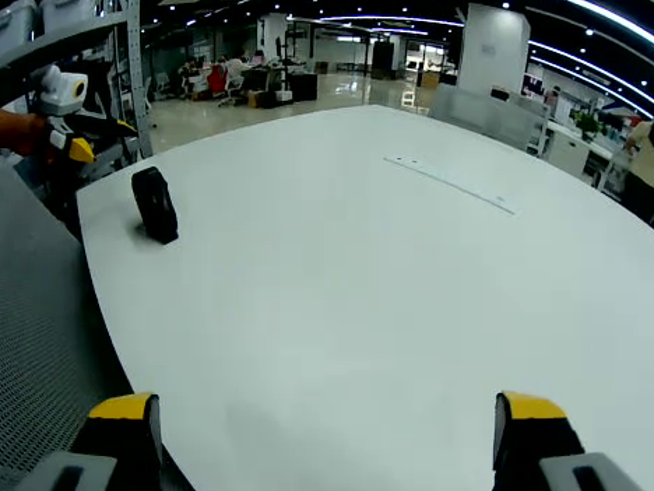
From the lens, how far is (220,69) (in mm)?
4278

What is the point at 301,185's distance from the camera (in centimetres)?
48.1

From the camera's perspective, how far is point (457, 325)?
0.260 meters

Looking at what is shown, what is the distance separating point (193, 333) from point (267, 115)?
4.075 meters

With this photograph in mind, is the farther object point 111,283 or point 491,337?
point 111,283

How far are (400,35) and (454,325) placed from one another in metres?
6.876

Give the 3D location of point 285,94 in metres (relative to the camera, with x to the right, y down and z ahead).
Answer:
(-0.661, -2.430, 4.280)

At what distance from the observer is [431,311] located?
0.903 ft

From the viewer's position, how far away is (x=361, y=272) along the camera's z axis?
0.318 metres

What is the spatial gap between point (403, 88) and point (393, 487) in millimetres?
6017

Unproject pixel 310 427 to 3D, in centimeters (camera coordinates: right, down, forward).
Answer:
(-1.2, 12.9, 18.2)

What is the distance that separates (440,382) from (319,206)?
294mm

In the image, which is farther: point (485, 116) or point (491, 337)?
point (485, 116)

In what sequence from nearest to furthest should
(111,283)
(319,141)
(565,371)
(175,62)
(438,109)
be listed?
(565,371)
(111,283)
(319,141)
(438,109)
(175,62)

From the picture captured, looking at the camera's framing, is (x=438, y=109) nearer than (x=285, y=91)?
Yes

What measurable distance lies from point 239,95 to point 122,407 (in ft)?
17.056

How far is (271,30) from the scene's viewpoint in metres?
4.998

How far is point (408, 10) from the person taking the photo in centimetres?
475.8

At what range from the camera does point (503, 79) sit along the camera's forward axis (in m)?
3.829

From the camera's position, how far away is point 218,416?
183 mm

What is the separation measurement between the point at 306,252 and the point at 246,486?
0.252 m

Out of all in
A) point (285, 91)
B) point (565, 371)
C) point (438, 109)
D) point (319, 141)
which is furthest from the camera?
point (285, 91)

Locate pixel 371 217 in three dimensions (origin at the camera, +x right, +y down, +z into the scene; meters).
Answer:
(0.061, -0.039, 0.409)
